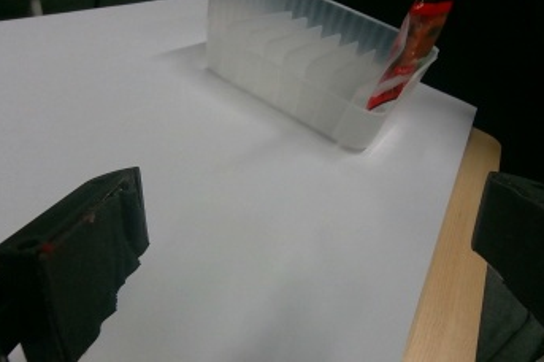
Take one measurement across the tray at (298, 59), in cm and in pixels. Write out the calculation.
Physical span ≈ 22.7 cm
Edges: (208, 10), (400, 102)
Span in the image = √((400 - 208)² + (102 - 10)²) = 213 px
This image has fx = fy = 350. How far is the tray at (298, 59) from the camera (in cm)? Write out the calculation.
Distance = focal length · physical span / span in the image = 350 · 22.7 / 213 = 37.3 cm
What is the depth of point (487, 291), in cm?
31.9
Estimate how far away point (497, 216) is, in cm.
8.0
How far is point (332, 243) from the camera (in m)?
0.254
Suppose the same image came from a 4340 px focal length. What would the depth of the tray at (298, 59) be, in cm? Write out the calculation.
Distance = focal length · physical span / span in the image = 4340 · 22.7 / 213 = 462.5 cm
